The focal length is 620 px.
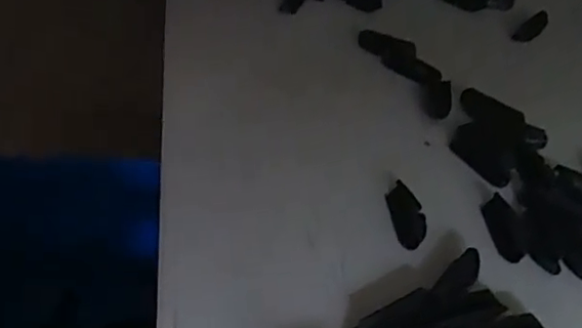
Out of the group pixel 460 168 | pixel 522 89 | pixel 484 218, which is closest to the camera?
pixel 484 218

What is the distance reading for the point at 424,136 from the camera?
631 millimetres

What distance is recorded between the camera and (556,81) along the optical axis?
0.73 meters

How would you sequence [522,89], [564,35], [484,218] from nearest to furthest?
[484,218] → [522,89] → [564,35]

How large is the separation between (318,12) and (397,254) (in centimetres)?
42.4

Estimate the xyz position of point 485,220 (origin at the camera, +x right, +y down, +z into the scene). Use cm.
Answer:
(16.9, 5.0, 54.8)

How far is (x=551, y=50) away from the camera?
30.55 inches

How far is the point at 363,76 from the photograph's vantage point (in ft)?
2.47

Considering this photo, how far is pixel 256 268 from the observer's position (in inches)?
18.93

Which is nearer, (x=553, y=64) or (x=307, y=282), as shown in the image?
(x=307, y=282)

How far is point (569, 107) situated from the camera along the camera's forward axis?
702mm

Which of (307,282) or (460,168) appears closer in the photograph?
(307,282)

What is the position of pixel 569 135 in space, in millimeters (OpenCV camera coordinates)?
(286, -29, 655)

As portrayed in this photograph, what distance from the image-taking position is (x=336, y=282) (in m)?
0.48

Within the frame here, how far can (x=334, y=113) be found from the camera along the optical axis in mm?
731

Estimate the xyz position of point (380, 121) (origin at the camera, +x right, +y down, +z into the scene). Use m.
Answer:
(0.097, -0.046, 0.684)

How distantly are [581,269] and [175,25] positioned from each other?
2.272ft

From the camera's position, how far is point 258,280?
1.534 ft

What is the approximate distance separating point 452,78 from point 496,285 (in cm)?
28.3

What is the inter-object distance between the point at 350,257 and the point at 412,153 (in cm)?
15.4

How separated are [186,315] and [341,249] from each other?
145 mm

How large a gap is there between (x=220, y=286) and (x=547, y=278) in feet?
0.85

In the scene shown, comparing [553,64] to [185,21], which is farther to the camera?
[185,21]
